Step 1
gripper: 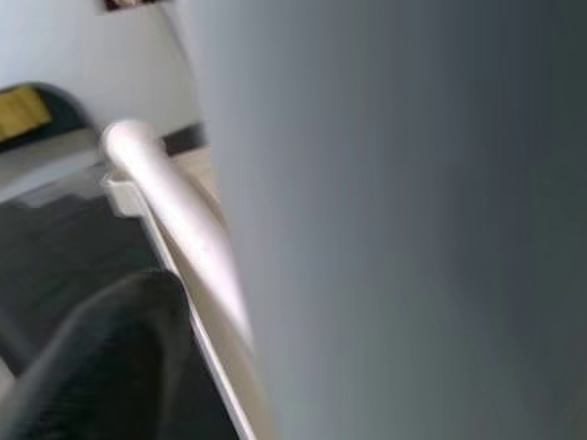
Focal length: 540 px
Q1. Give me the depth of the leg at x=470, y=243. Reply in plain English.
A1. The distance between the lens and the leg at x=470, y=243 is 5.4 centimeters.

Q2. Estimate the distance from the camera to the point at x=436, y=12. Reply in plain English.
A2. In camera coordinates, the point at x=436, y=12 has a depth of 4.7 centimeters.

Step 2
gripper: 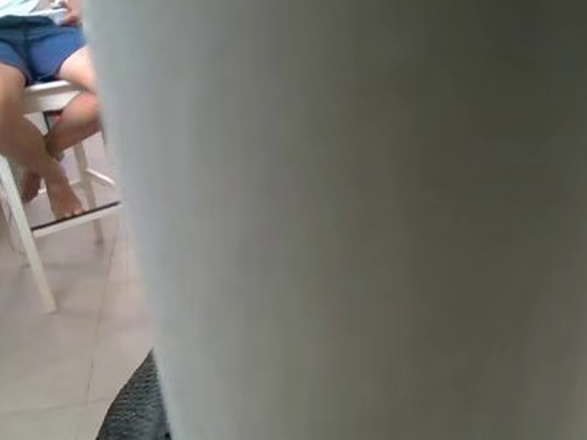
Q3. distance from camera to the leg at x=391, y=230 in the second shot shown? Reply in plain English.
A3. Seen from the camera, the leg at x=391, y=230 in the second shot shown lies at a depth of 4.8 centimeters.

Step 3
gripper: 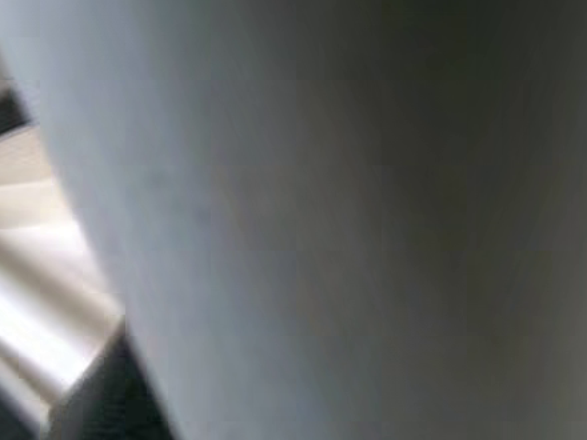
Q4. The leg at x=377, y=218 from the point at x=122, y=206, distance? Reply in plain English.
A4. Between the leg at x=377, y=218 and the point at x=122, y=206, the distance is 2.7 centimeters.

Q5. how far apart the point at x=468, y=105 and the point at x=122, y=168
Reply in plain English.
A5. The Euclidean distance from the point at x=468, y=105 to the point at x=122, y=168 measures 3.3 centimeters.

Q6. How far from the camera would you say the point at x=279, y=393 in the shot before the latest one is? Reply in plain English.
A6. The scene depth at the point at x=279, y=393 in the shot before the latest one is 5.6 centimeters.

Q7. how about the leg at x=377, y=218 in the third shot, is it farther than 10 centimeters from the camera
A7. no

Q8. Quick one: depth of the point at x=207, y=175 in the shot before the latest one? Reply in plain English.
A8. The distance between the lens and the point at x=207, y=175 in the shot before the latest one is 4.9 centimeters.

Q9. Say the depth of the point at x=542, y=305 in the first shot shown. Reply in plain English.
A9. By my estimate, the point at x=542, y=305 in the first shot shown is 5.5 centimeters from the camera.

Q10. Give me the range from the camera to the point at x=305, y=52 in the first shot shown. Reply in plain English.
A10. Looking through the camera, the point at x=305, y=52 in the first shot shown is about 6.0 centimeters away.

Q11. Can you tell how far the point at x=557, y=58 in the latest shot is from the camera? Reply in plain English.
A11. The distance between the lens and the point at x=557, y=58 in the latest shot is 4.3 centimeters.

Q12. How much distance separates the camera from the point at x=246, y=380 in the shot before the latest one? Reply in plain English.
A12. The camera sees the point at x=246, y=380 in the shot before the latest one at a depth of 5.6 centimeters.

